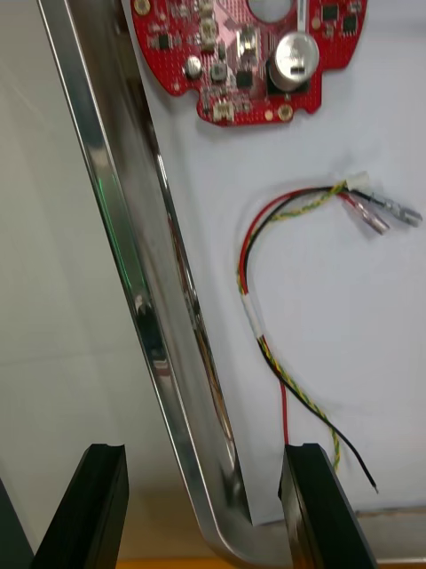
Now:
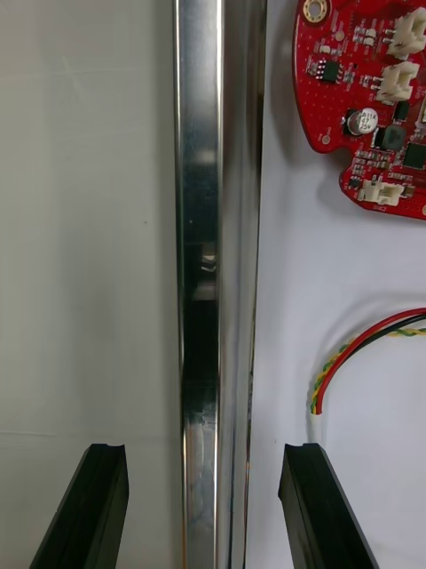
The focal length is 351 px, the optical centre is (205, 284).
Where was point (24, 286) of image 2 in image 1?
[27, 247]
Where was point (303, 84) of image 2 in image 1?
[148, 55]
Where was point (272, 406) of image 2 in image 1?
[214, 298]
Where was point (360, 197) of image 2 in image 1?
[214, 119]
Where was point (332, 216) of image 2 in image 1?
[211, 141]
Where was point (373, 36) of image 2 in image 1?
[185, 9]
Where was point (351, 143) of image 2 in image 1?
[195, 84]
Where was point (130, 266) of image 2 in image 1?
[88, 215]
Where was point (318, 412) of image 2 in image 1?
[245, 292]
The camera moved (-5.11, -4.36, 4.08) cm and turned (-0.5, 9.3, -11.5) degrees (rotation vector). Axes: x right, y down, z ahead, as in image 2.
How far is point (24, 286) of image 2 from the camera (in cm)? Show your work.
Match in image 1: (27, 247)
Lens distortion: small
With the camera's turn undone = (27, 247) rotated by (0.5, -9.3, 11.5) degrees = (-39, 195)
Shift in y = 195 - 286 = -91 px
Pixels from centre = 195 - 284 = -89 px
Depth = (focal length · move down - pixels from centre · move ahead) / shift = (351 · (-4.36) - (-89) · 4.08) / (-91) = (-1530.36 - (-363.12)) / (-91) = -1167.24 / (-91) = 12.8 cm
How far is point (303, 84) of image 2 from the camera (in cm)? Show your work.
Match in image 1: (148, 55)
Lens distortion: small
With the camera's turn undone = (148, 55) rotated by (0.5, -9.3, 11.5) degrees = (137, 31)
Shift in x = 137 - 303 = -166 px
Pixels from centre = 137 - 205 = -68 px
Depth = (focal length · move right - pixels from centre · move ahead) / shift = (351 · (-5.11) - (-68) · 4.08) / (-166) = (-1793.61 - (-277.44)) / (-166) = -1516.17 / (-166) = 9.1 cm
